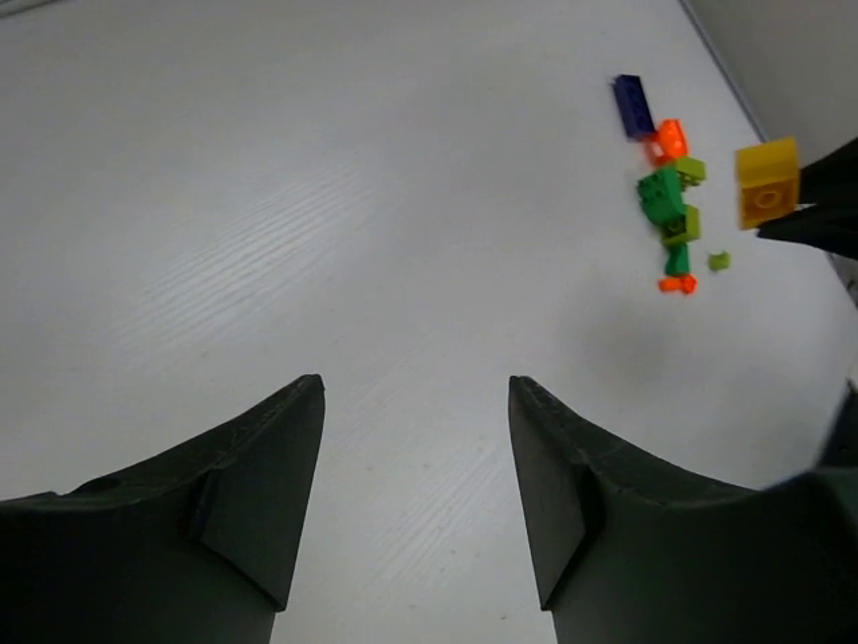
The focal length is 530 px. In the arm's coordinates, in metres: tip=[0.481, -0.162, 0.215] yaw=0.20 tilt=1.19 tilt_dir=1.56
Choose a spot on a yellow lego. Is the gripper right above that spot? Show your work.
Yellow lego: pixel (767, 168)
Spot straight below the gripper: (275, 429)
Gap right in the image ≈ 0.243 m
Gap up in the image ≈ 0.148 m
Image right, in the arm's axes = (cos(yaw), sin(yaw)) = (cos(0.20), sin(0.20)) = (0.980, 0.199)
Image up, in the arm's axes = (-sin(yaw), cos(yaw)) = (-0.199, 0.980)
Move = gap right × image right + gap up × image up = 0.243 × (0.980, 0.199) + 0.148 × (-0.199, 0.980) = (0.209, 0.193) m
New position = tip + move = (0.481, -0.162) + (0.209, 0.193) = (0.690, 0.031) m
Length of the move = √(0.209² + 0.193²) = 0.284 m
Lined up (within 0.02 m)? 0.284 ≥ 0.02, so no
